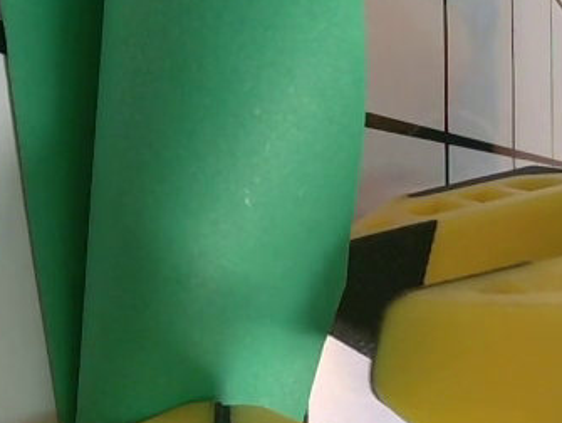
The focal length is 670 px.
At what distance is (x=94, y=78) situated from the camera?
89 mm

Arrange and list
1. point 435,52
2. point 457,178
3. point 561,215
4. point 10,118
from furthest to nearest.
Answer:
point 457,178
point 435,52
point 561,215
point 10,118

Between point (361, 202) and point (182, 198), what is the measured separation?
0.095 m

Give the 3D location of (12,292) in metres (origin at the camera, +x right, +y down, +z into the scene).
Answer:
(-0.033, 0.010, 0.079)

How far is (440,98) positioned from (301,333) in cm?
14.4

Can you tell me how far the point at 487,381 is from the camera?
0.084 m

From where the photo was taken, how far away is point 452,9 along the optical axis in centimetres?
23.4

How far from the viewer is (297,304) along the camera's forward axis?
95 millimetres

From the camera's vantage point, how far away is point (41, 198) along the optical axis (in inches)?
3.22

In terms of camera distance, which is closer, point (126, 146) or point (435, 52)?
point (126, 146)

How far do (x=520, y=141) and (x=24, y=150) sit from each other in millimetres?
287

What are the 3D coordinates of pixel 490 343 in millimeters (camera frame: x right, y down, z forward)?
(25, 16, 84)

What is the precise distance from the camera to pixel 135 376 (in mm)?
85

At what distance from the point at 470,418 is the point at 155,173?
4.9 centimetres

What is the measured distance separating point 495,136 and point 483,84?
2.6cm

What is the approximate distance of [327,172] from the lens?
0.291 feet

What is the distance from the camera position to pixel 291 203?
8.7 centimetres

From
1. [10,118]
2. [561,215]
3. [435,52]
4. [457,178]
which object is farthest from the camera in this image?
[457,178]

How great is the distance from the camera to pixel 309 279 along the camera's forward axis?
0.095 metres

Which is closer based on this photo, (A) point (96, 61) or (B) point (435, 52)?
(A) point (96, 61)

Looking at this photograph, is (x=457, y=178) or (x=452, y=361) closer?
(x=452, y=361)

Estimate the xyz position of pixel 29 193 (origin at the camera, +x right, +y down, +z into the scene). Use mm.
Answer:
(-31, -2, 80)
